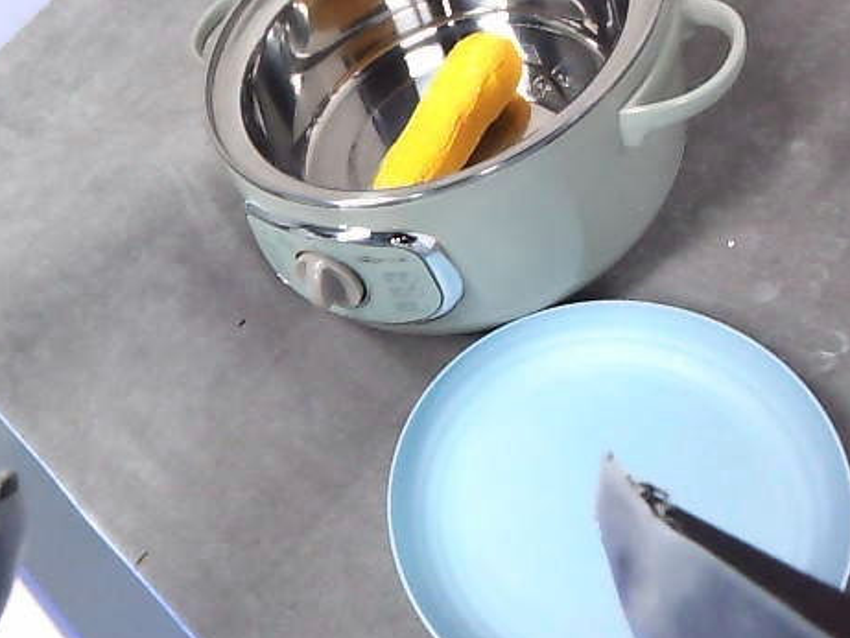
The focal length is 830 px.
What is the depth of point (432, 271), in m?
0.396
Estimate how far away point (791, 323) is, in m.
0.413
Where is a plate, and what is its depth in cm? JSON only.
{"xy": [703, 415], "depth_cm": 39.9}
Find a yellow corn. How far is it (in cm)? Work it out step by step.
Pixel: (474, 83)
Endpoints: (421, 99), (480, 139)
Size in pixels = √((480 − 421)² + (139 − 99)²) = 71 px
Physical size ≈ 4.0 cm
Distance from the camera = focal length × physical size / size in pixels = 830 × 4.0 / 71 = 46.8 cm
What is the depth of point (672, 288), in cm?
44.6
